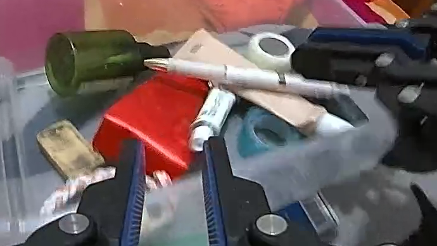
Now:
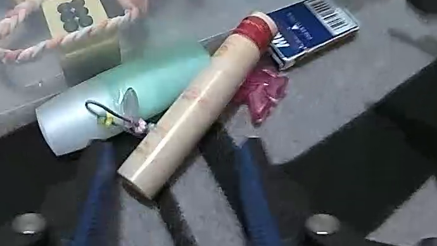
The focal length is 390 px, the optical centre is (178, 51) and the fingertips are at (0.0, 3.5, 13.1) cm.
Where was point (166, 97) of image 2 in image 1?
out of view
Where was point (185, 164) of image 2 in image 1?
out of view
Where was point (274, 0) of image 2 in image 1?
[276, 196]
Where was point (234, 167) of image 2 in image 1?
out of view
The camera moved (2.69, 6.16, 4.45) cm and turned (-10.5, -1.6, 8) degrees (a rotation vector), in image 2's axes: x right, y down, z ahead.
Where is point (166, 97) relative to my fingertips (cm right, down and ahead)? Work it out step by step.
Match in image 1: out of view, so can't triangulate
Depth by eye: about 14.4 cm
Right of the camera = (x - centre x) * depth / focal length = (166 - 178) * 14.4 / 390 = -0.4 cm
Down from the camera = (y - centre y) * depth / focal length = (97 - 51) * 14.4 / 390 = 1.7 cm
Offset = (right, down, depth) - fingertips = (-0.4, 1.7, 14.4) - (0.0, 3.5, 13.1) = (-0.4, -1.8, 1.3) cm
Between the fingers? no
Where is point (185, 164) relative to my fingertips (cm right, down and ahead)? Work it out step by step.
Match in image 1: out of view, so can't triangulate
Depth by eye: about 13.7 cm
Right of the camera = (x - centre x) * depth / focal length = (185 - 178) * 13.7 / 390 = 0.2 cm
Down from the camera = (y - centre y) * depth / focal length = (164 - 51) * 13.7 / 390 = 4.0 cm
Offset = (right, down, depth) - fingertips = (0.2, 4.0, 13.7) - (0.0, 3.5, 13.1) = (0.2, 0.5, 0.6) cm
Between the fingers? yes
